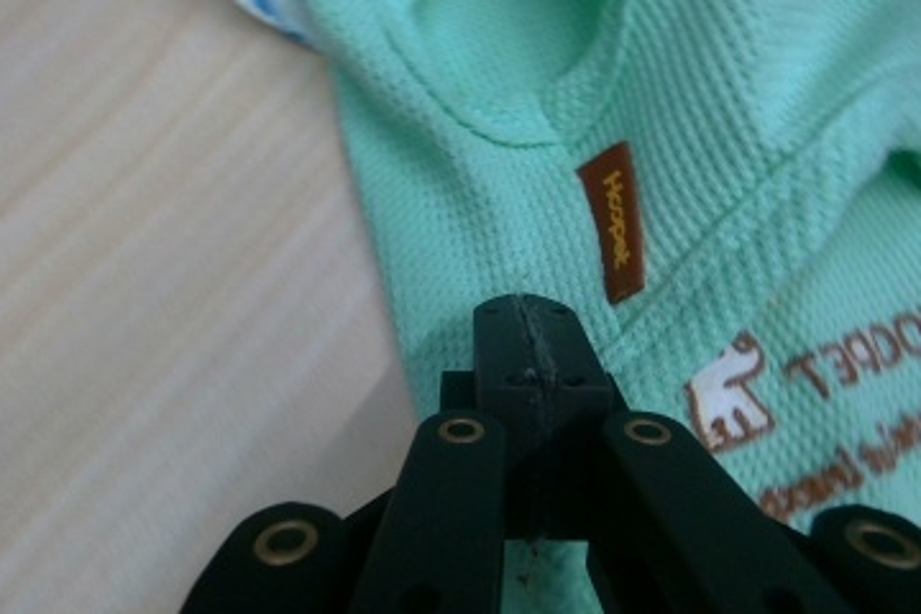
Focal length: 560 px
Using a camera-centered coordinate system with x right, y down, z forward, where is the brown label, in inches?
1.0, -1.0, 4.2
